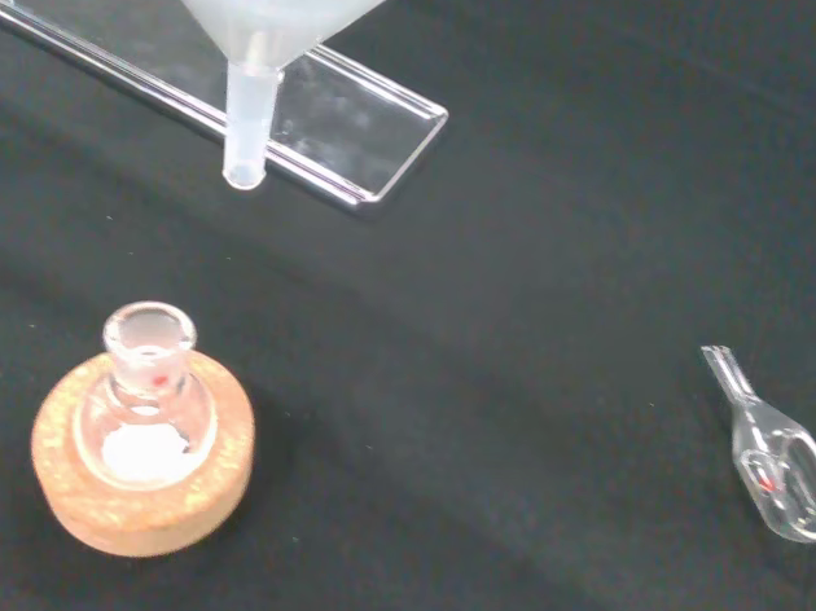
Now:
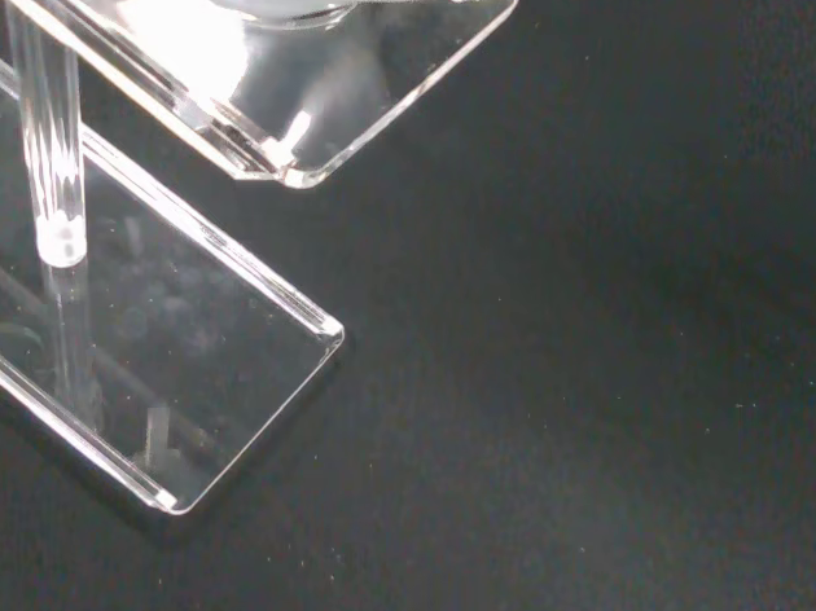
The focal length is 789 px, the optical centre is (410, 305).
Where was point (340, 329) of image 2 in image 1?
[444, 112]
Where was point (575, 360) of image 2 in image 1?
[601, 125]
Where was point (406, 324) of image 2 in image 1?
[484, 110]
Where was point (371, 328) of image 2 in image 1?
[462, 112]
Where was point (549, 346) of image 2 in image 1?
[582, 118]
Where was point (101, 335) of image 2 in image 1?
[303, 117]
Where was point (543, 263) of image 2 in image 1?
[568, 74]
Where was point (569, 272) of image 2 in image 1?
[587, 78]
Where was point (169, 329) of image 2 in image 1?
[340, 113]
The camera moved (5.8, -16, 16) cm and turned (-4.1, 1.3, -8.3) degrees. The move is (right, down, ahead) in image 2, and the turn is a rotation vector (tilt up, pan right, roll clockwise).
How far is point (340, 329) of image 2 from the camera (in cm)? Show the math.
Same point in image 1: (444, 112)
Lens distortion: small
With the camera's turn undone = (444, 112) rotated by (4.1, -1.3, 8.3) degrees = (459, 57)
Disparity in y = 57 - 329 = -272 px
Pixels from centre = 57 - 305 = -248 px
Depth = (focal length * move down - pixels from centre * move ahead) / disparity = (789 * (-16) - (-248) * 16) / (-272) = (-12624 - (-3968)) / (-272) = -8656 / (-272) = 31.8 cm
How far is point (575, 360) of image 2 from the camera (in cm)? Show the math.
Same point in image 1: (601, 125)
Lens distortion: small
With the camera's turn undone = (601, 125) rotated by (4.1, -1.3, 8.3) degrees = (614, 95)
Disparity in y = 95 - 360 = -265 px
Pixels from centre = 95 - 305 = -210 px
Depth = (focal length * move down - pixels from centre * move ahead) / disparity = (789 * (-16) - (-210) * 16) / (-265) = (-12624 - (-3360)) / (-265) = -9264 / (-265) = 35.0 cm
